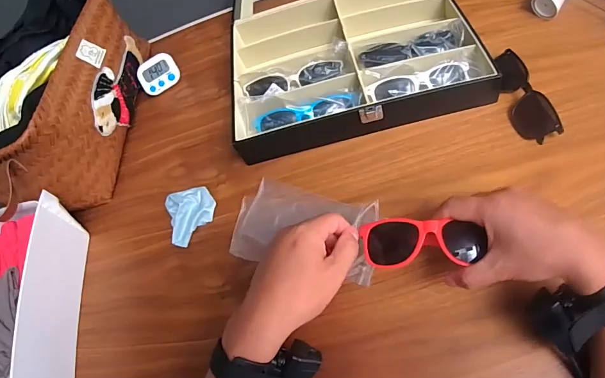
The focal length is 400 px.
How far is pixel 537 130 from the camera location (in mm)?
412

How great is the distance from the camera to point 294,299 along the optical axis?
305mm

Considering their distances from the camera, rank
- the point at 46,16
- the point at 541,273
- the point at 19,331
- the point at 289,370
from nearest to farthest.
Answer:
the point at 541,273 < the point at 289,370 < the point at 19,331 < the point at 46,16

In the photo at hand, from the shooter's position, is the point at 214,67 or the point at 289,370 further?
the point at 214,67

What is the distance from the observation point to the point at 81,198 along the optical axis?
0.511 metres

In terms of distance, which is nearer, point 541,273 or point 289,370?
point 541,273

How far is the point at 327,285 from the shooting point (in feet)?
1.031

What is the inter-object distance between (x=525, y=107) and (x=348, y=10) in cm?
30.0

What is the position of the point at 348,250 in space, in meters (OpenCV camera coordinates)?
(0.040, 0.053, 0.340)

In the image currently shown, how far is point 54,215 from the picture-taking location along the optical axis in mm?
459

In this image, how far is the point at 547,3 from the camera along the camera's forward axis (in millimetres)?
472

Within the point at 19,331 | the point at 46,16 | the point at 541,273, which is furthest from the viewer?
the point at 46,16

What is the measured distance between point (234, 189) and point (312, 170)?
10.1 cm

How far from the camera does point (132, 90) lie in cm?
58.7

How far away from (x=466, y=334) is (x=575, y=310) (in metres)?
0.113

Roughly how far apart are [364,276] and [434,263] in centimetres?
7.4

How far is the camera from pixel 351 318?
1.234ft

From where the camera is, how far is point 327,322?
37.9cm

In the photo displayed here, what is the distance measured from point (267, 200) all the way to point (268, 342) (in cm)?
19.8

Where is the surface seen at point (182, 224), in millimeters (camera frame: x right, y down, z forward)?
(-148, 44, 474)

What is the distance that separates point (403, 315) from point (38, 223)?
45.4 cm

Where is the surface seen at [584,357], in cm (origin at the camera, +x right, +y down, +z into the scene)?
(26.3, 15.9, 27.6)
